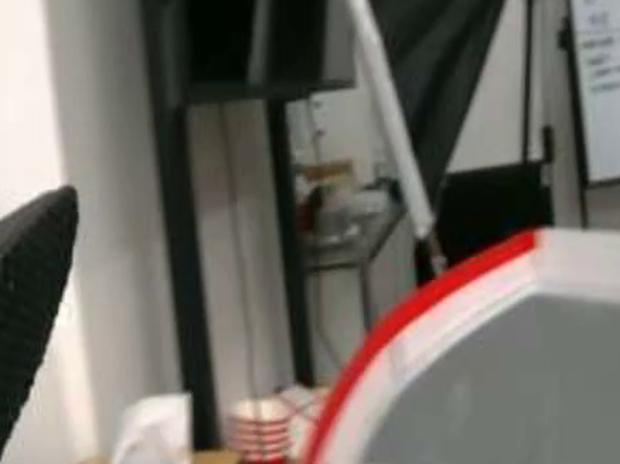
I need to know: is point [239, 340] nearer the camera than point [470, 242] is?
Yes
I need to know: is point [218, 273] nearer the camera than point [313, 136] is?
Yes
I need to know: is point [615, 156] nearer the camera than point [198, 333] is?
No
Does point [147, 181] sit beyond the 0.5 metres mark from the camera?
Yes
